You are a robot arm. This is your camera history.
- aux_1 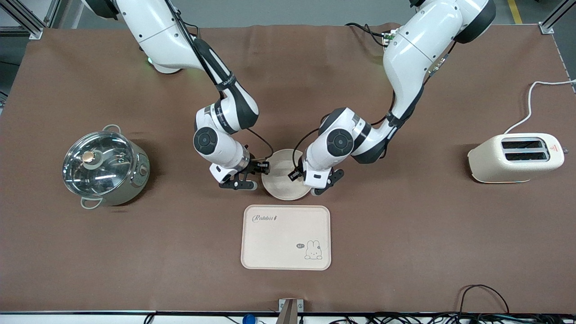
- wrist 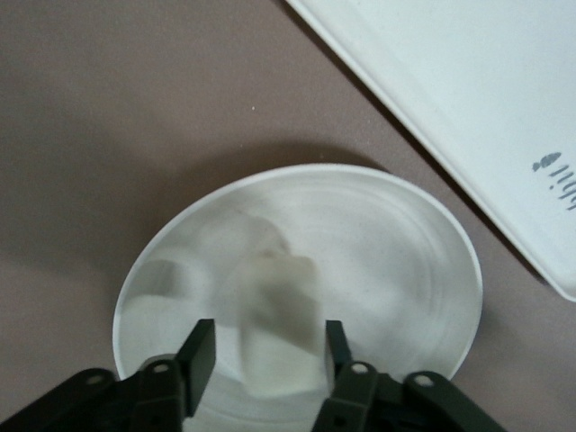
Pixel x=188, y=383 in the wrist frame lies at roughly 5 inches from the camera.
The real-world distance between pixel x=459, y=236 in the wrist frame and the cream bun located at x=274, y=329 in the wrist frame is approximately 4 inches.
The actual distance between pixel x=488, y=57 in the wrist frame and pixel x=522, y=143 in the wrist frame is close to 2 inches.
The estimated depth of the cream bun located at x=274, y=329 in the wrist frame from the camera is 7 inches.
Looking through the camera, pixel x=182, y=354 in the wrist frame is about 5 inches away.
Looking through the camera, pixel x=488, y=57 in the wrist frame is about 6 inches away.
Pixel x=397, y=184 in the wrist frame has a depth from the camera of 6 inches.
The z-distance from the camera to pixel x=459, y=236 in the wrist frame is 7 inches.
